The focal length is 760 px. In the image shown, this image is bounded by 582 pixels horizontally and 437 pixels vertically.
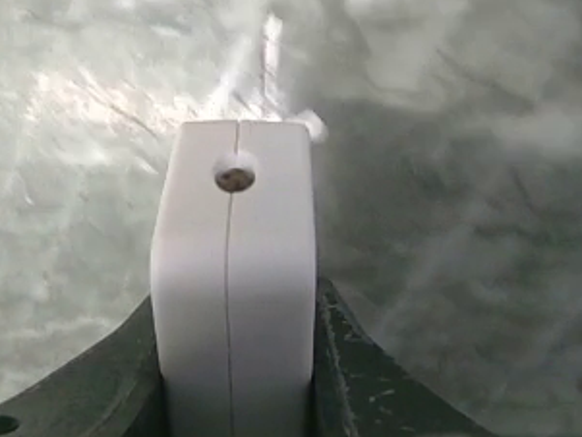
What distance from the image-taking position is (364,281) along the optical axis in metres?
0.16

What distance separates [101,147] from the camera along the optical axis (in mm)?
161

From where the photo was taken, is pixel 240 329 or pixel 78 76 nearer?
pixel 240 329

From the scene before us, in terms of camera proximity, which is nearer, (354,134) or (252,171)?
(252,171)

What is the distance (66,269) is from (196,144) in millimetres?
85

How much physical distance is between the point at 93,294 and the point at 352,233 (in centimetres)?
6.3

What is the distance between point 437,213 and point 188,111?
0.05 meters

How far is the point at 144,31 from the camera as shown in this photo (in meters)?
0.15

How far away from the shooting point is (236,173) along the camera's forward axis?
9.8 cm

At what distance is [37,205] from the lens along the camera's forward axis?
0.557 feet

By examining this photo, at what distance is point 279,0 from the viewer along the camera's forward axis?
14.1 centimetres

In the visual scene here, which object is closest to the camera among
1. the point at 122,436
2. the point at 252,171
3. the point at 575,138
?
the point at 122,436

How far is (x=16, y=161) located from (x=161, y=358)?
0.09 meters

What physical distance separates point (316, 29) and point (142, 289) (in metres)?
0.07

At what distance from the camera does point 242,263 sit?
0.09m

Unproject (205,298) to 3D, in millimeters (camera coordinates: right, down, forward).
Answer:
(-10, 9, 86)

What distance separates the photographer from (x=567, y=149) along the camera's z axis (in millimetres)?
139

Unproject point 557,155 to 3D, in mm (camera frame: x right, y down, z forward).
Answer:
(50, -12, 140)

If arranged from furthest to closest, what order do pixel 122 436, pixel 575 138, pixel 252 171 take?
pixel 575 138 > pixel 252 171 > pixel 122 436

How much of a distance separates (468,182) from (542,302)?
0.03 metres

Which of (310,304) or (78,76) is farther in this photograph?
(78,76)

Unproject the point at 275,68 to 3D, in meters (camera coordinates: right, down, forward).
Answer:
(-0.003, -0.029, 0.146)

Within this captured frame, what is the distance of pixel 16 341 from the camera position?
0.19 m
